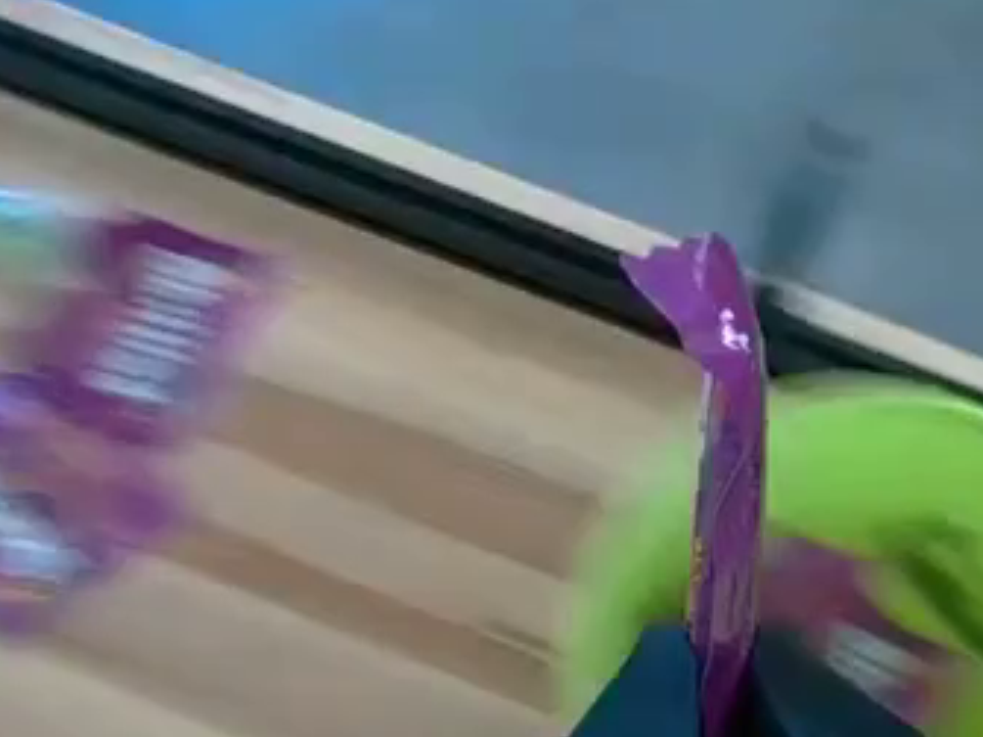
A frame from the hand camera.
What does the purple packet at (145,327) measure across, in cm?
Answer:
about 6.3 cm
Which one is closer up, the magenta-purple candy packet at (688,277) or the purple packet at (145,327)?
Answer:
the magenta-purple candy packet
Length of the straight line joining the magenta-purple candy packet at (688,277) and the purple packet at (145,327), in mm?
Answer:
about 296 mm
